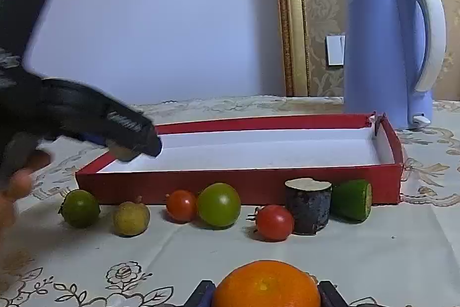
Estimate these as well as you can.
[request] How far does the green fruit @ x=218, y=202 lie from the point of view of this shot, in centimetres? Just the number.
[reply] 28.3
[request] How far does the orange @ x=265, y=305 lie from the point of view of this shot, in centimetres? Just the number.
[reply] 11.3
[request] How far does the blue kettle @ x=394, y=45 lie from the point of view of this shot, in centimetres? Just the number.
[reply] 48.5
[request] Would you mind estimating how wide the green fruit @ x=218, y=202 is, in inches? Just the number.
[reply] 1.3
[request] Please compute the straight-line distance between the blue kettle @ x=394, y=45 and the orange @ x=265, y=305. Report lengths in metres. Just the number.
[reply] 0.491
